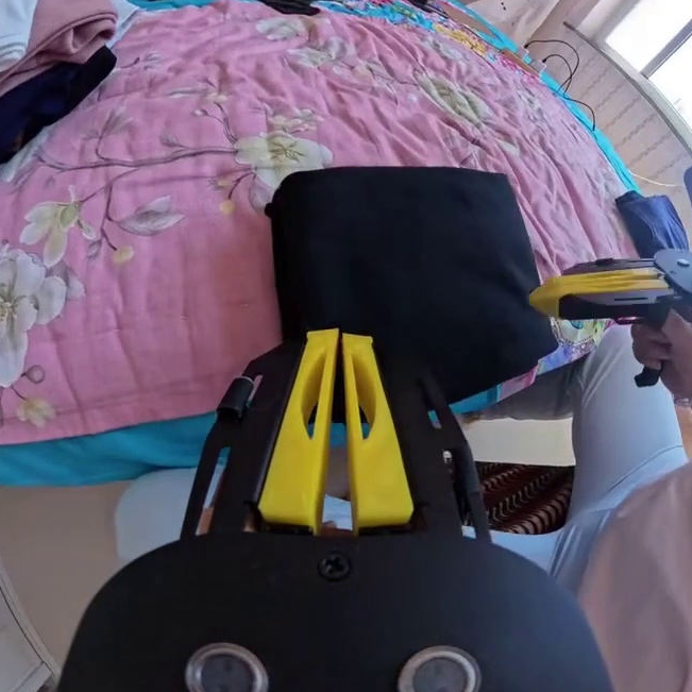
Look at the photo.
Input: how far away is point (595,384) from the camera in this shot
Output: 45.1 cm.
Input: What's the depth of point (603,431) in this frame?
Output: 37.1 cm.
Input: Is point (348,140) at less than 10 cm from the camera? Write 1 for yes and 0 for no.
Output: 0
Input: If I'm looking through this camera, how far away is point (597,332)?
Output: 45.8 cm.
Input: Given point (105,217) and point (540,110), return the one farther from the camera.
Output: Point (540,110).
